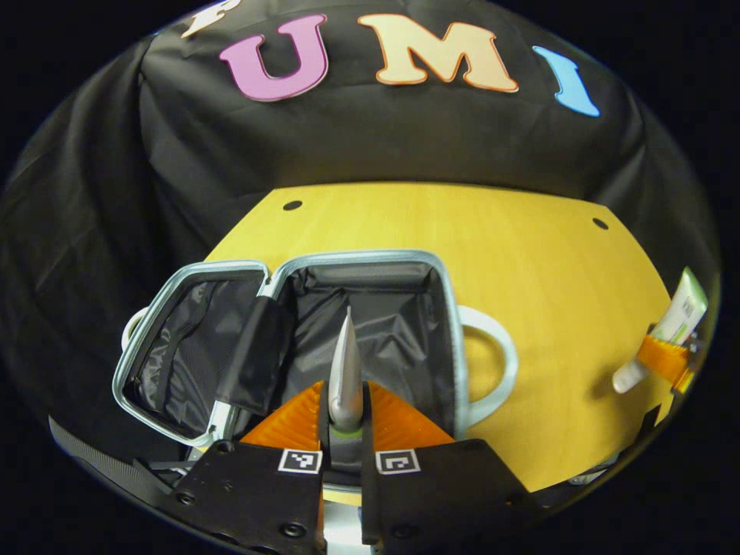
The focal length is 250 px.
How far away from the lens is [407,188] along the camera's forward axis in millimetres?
624

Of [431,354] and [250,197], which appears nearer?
[431,354]

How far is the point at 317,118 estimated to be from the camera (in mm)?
493

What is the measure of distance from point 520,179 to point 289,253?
63.6cm

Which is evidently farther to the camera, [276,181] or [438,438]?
[276,181]

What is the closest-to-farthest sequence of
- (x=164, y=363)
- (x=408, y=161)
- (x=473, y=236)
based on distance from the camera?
(x=164, y=363) → (x=473, y=236) → (x=408, y=161)

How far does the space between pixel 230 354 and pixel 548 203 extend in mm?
795

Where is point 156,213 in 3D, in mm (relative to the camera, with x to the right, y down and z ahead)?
(-744, -265, 597)

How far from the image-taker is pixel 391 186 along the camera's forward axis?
2.111 feet

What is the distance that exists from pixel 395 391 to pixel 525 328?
21.1 cm

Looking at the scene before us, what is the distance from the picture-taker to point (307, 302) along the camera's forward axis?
0.346 m

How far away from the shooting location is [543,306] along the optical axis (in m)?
0.318

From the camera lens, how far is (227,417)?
167 mm

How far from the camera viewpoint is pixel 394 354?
0.279 metres

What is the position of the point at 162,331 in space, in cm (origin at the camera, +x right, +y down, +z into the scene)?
(-34.9, 10.4, 29.8)

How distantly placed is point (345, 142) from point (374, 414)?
65.7 centimetres

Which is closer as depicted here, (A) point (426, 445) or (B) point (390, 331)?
(A) point (426, 445)

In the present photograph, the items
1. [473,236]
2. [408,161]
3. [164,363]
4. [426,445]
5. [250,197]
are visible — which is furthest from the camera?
[250,197]

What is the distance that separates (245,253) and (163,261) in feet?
1.584

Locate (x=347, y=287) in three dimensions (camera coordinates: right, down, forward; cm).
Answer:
(-3.2, 1.7, 35.1)

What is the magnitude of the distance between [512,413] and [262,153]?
860 mm

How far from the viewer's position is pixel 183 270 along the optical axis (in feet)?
1.192

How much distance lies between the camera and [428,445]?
0.073m
